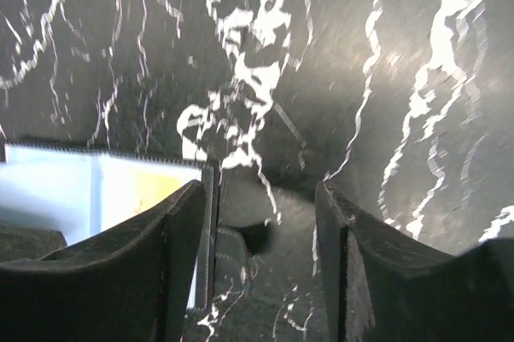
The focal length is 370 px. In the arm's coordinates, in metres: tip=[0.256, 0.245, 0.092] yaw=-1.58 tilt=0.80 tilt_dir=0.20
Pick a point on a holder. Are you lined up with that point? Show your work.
Holder: pixel (98, 184)
Spot straight below the gripper: (289, 163)
Gap right in the image ≈ -0.122 m
Gap up in the image ≈ -0.015 m
Image right, in the arm's axes = (cos(yaw), sin(yaw)) = (cos(-1.58), sin(-1.58)) = (-0.009, -1.000)
Image up, in the arm's axes = (-sin(yaw), cos(yaw)) = (1.000, -0.009)
Move = gap right × image right + gap up × image up = -0.122 × (-0.009, -1.000) + (-0.015) × (1.000, -0.009) = (-0.014, 0.122) m
Target = tip + move = (0.256, 0.245) + (-0.014, 0.122) = (0.242, 0.367) m
Length of the move = √((-0.014)² + 0.122²) = 0.123 m
Lined up (within 0.02 m)? 0.123 ≥ 0.02, so no
